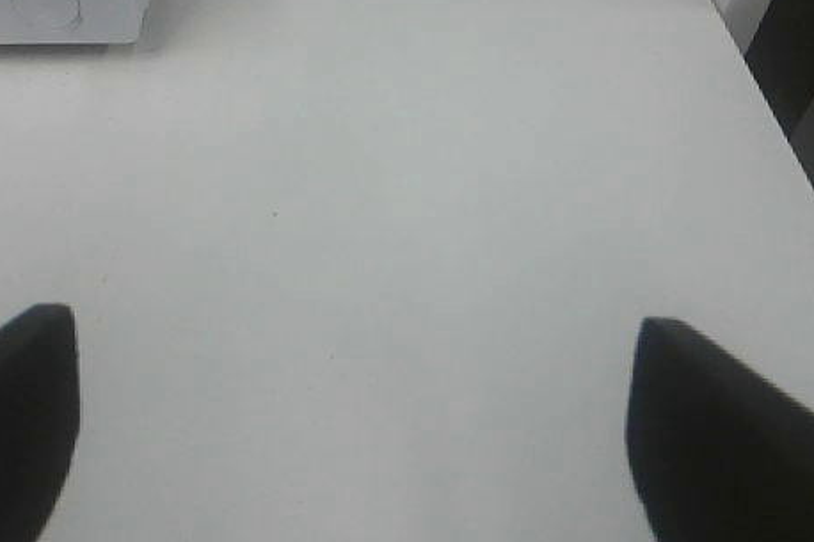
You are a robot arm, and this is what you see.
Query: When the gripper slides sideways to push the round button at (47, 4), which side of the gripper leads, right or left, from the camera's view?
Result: Left
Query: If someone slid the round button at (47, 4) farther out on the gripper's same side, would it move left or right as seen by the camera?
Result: Left
